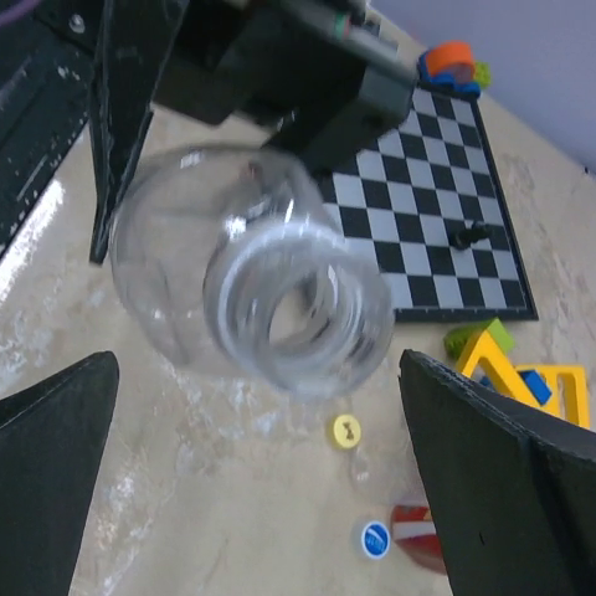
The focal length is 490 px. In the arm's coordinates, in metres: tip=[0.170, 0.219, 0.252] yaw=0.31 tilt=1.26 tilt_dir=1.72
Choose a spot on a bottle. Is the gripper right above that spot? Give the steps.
Bottle: pixel (240, 278)
Going straight down, the gripper lands at: (257, 364)
Gap right in the image: about -0.029 m
Gap up in the image: about 0.002 m
Image right, in the arm's axes = (cos(yaw), sin(yaw)) = (cos(0.31), sin(0.31)) = (0.952, 0.305)
Image up, in the arm's axes = (-sin(yaw), cos(yaw)) = (-0.305, 0.952)
Move = gap right * image right + gap up * image up = -0.029 * (0.952, 0.305) + 0.002 * (-0.305, 0.952) = (-0.028, -0.007) m
New position = tip + move = (0.170, 0.219) + (-0.028, -0.007) = (0.142, 0.212) m
Distance to move = sqrt((-0.028)^2 + (-0.007)^2) = 0.029 m
Lined up (within 0.02 m)? 0.029 >= 0.02, so no
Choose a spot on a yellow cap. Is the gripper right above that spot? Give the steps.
Yellow cap: pixel (344, 427)
Going straight down, the gripper lands at: (257, 364)
Gap right in the image: about 0.193 m
Gap up in the image: about 0.010 m (measured in the arm's xy plane; from this camera angle, the point appears below the landing spot)
Image right, in the arm's axes = (cos(yaw), sin(yaw)) = (cos(0.31), sin(0.31)) = (0.952, 0.305)
Image up, in the arm's axes = (-sin(yaw), cos(yaw)) = (-0.305, 0.952)
Move = gap right * image right + gap up * image up = 0.193 * (0.952, 0.305) + 0.010 * (-0.305, 0.952) = (0.181, 0.068) m
New position = tip + move = (0.170, 0.219) + (0.181, 0.068) = (0.351, 0.287) m
Distance to move = sqrt(0.181^2 + 0.068^2) = 0.193 m
Lined up (within 0.02 m)? 0.193 >= 0.02, so no
